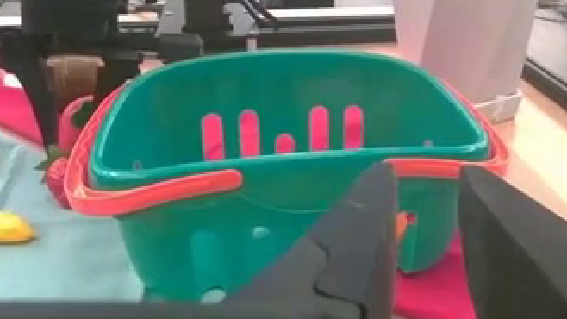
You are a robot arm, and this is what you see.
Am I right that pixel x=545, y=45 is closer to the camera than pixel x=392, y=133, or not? No.
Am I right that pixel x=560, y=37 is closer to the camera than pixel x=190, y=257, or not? No.
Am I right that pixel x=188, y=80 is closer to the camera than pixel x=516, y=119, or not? Yes.
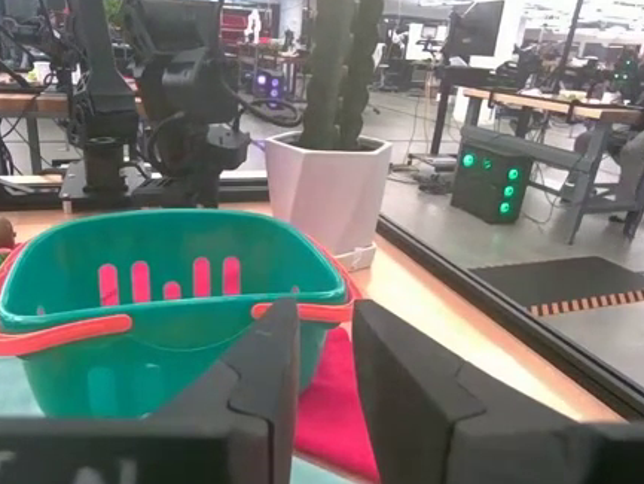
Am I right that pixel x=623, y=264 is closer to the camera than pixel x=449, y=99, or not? Yes.
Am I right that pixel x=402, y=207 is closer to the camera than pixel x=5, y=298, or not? No.
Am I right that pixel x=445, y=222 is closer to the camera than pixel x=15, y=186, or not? No.
